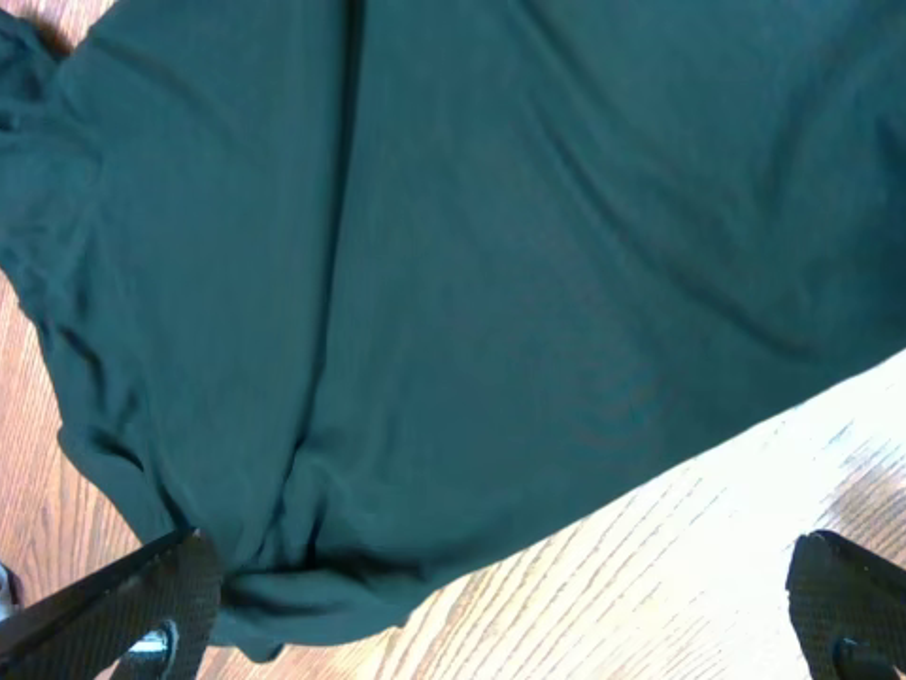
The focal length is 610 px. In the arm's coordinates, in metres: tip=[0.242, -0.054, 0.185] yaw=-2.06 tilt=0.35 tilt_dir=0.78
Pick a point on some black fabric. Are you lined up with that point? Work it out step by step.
Black fabric: pixel (438, 252)
Spot straight below the gripper: (652, 282)
Offset right in the image ≈ -0.104 m
Offset up in the image ≈ 0.007 m
Image right, in the arm's axes = (cos(yaw), sin(yaw)) = (cos(-2.06), sin(-2.06)) = (-0.470, -0.883)
Image up, in the arm's axes = (-sin(yaw), cos(yaw)) = (0.883, -0.470)
Move = offset right × image right + offset up × image up = -0.104 × (-0.470, -0.883) + 0.007 × (0.883, -0.470) = (0.055, 0.089) m
Target = tip + move = (0.242, -0.054) + (0.055, 0.089) = (0.297, 0.035) m
Distance to move = √(0.055² + 0.089²) = 0.105 m
Lined up (within 0.02 m)? 0.105 ≥ 0.02, so no
